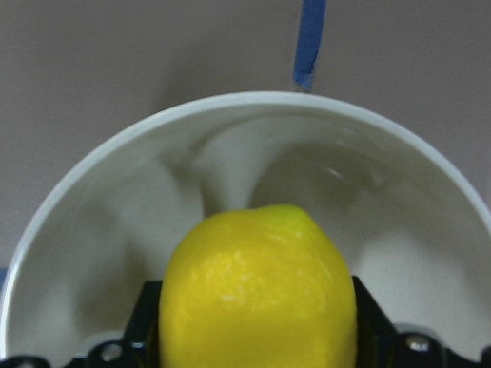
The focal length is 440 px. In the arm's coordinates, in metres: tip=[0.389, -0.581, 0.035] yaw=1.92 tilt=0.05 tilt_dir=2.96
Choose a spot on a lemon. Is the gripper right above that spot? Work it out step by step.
Lemon: pixel (258, 295)
Where the gripper would land: (249, 299)
Offset right in the image ≈ -0.001 m
Offset up in the image ≈ 0.017 m
Image right, in the arm's axes = (cos(yaw), sin(yaw)) = (cos(1.92), sin(1.92)) = (-0.342, 0.940)
Image up, in the arm's axes = (-sin(yaw), cos(yaw)) = (-0.940, -0.342)
Move = offset right × image right + offset up × image up = -0.001 × (-0.342, 0.940) + 0.017 × (-0.940, -0.342) = (-0.016, -0.007) m
New position = tip + move = (0.389, -0.581) + (-0.016, -0.007) = (0.373, -0.588) m
Length of the move = √((-0.016)² + (-0.007)²) = 0.017 m
Lined up (within 0.02 m)? 0.017 < 0.02, so yes
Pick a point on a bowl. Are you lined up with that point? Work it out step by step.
Bowl: pixel (412, 228)
Where the gripper would land: (249, 299)
Offset right in the image ≈ 0.073 m
Offset up in the image ≈ 0.016 m
Image right, in the arm's axes = (cos(yaw), sin(yaw)) = (cos(1.92), sin(1.92)) = (-0.342, 0.940)
Image up, in the arm's axes = (-sin(yaw), cos(yaw)) = (-0.940, -0.342)
Move = offset right × image right + offset up × image up = 0.073 × (-0.342, 0.940) + 0.016 × (-0.940, -0.342) = (-0.040, 0.063) m
New position = tip + move = (0.389, -0.581) + (-0.040, 0.063) = (0.349, -0.518) m
Length of the move = √((-0.040)² + 0.063²) = 0.075 m
Lined up (within 0.02 m)? 0.075 ≥ 0.02, so no
